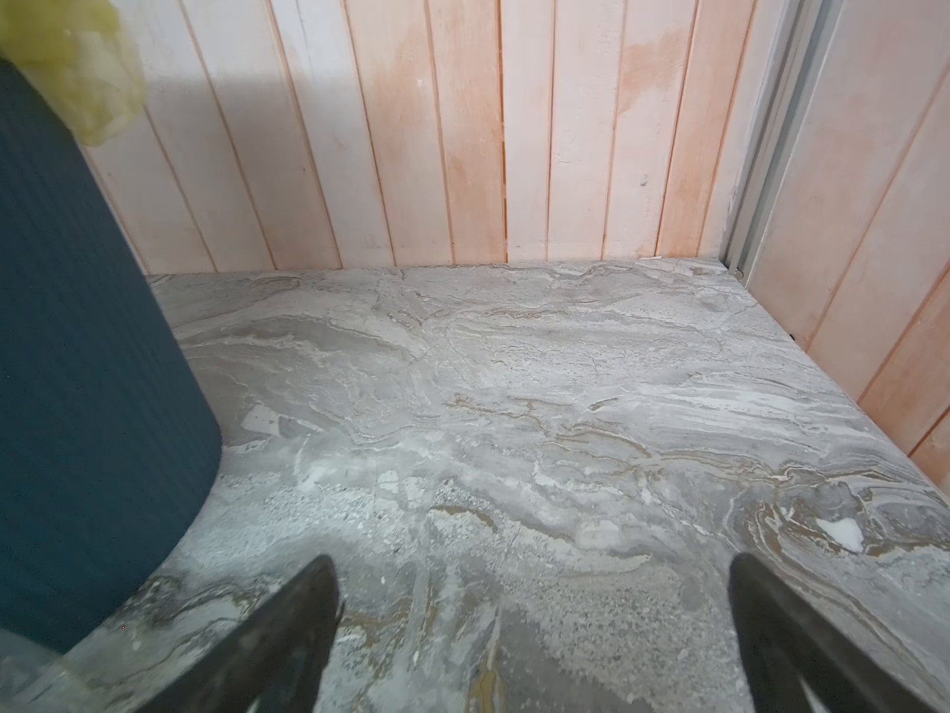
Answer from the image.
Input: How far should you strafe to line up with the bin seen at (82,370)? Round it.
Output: Left 18 cm
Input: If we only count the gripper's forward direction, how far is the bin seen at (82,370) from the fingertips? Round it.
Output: Approximately 8 cm
